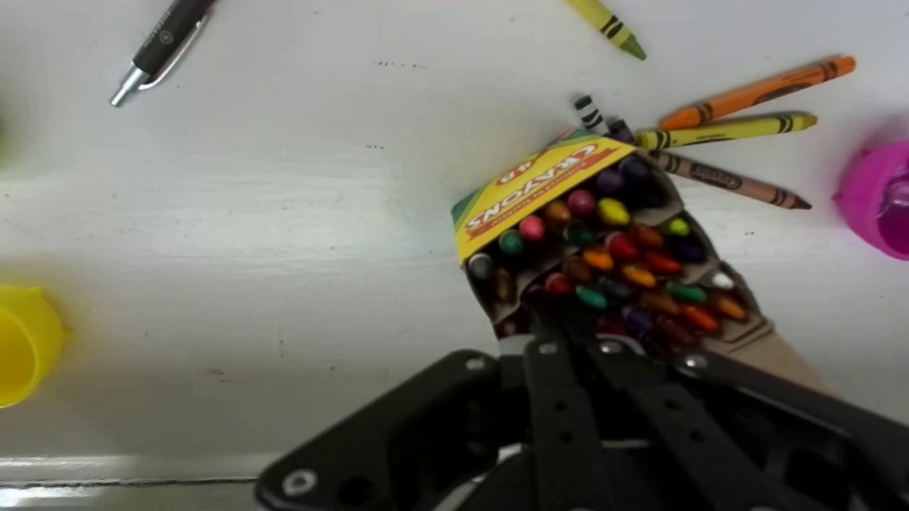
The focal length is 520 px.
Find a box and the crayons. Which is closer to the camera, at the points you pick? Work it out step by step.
Box: at (540, 191), depth ~ 19.2 cm
Crayons: at (731, 131), depth ~ 25.1 cm
Compare the depths: 19.2 < 25.1
Closer: box
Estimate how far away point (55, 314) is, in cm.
26.8
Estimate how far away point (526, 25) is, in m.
0.238
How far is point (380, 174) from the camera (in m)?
0.257
